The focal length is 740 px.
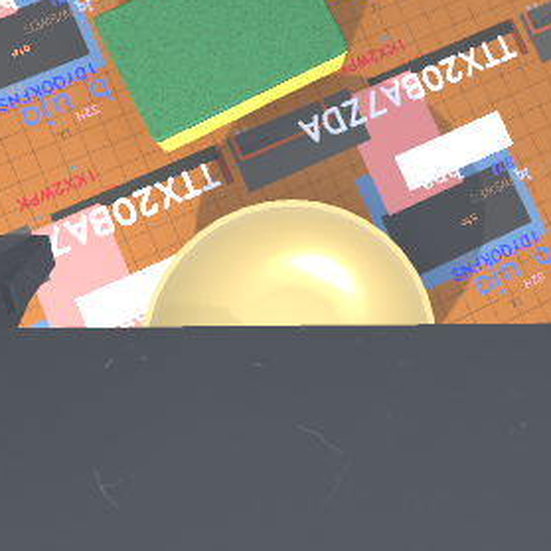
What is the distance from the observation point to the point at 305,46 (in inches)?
14.19

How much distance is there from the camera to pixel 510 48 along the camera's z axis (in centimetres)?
39.3

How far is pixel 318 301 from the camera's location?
1.285 feet

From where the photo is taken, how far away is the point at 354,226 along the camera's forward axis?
0.355 m

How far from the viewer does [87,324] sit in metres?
0.398

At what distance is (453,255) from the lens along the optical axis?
1.294ft

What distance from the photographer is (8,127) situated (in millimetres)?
398
